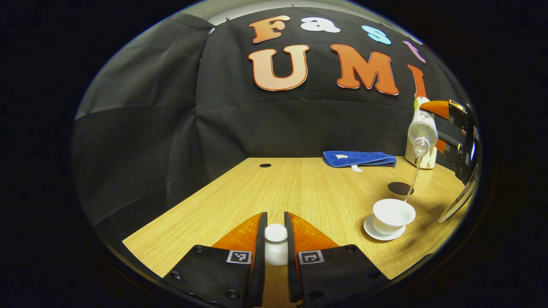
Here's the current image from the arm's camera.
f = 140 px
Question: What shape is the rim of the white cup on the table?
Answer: Round

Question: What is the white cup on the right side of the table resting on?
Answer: The white cup is resting on a white saucer.

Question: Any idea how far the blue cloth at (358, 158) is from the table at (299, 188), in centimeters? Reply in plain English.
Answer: Taking depth into account, the blue cloth at (358, 158) and the table at (299, 188) are 36.6cm apart.

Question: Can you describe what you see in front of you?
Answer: A gripper with orange and black fingers is over a wooden table that holds a white cup on a saucer and a folded blue cloth, with large decorative letters on a black backdrop behind it.

